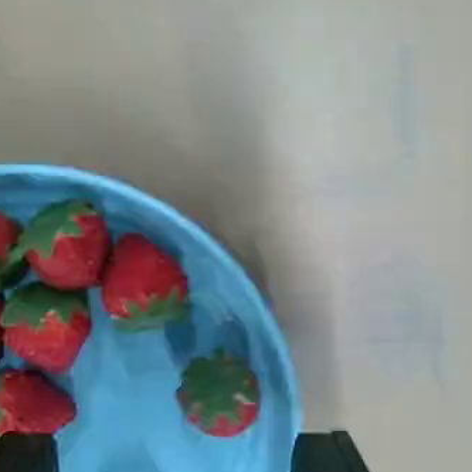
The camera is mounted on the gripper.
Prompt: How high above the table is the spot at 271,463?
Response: 0.018 metres

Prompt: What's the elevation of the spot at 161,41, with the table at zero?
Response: 0.000 metres

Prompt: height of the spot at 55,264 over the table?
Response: 0.033 metres

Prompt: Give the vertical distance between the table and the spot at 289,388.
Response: 0.028 metres

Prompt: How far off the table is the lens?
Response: 0.212 metres

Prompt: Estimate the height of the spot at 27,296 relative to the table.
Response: 0.027 metres

